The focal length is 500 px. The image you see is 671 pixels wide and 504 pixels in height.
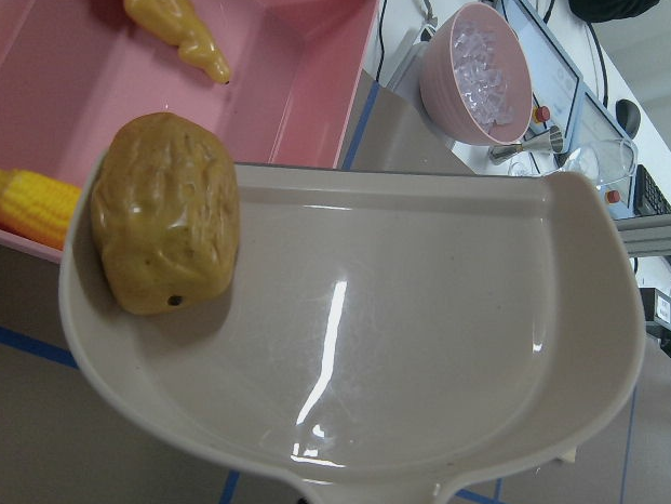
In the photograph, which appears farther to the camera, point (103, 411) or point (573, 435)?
point (103, 411)

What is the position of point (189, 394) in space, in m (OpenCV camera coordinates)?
(-0.062, 0.060, 0.212)

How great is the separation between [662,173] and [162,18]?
1459 millimetres

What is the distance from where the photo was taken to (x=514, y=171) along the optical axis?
3.127 feet

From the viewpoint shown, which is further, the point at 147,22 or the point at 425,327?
the point at 147,22

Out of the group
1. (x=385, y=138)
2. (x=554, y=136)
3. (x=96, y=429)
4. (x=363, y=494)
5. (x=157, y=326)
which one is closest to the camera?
(x=363, y=494)

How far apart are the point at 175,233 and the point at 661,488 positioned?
121.5cm

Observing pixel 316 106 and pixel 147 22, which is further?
pixel 316 106

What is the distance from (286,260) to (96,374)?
0.348ft

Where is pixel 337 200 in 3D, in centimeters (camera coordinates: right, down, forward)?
(0.1, -2.7, 26.4)

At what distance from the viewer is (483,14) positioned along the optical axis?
723mm

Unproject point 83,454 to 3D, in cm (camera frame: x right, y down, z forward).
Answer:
(-18.5, 14.9, 36.7)

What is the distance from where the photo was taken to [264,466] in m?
0.158

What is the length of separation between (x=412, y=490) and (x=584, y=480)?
824 mm

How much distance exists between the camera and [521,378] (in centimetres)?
22.9

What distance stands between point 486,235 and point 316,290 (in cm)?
9.4

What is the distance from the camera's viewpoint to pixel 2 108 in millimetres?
351

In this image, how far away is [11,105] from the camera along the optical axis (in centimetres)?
35.5

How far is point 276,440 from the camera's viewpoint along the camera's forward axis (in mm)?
208

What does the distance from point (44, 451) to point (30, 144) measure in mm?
219

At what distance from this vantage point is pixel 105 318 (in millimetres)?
204

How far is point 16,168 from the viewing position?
1.163 feet

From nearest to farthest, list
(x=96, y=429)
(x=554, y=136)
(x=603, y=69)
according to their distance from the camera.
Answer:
(x=96, y=429) < (x=554, y=136) < (x=603, y=69)
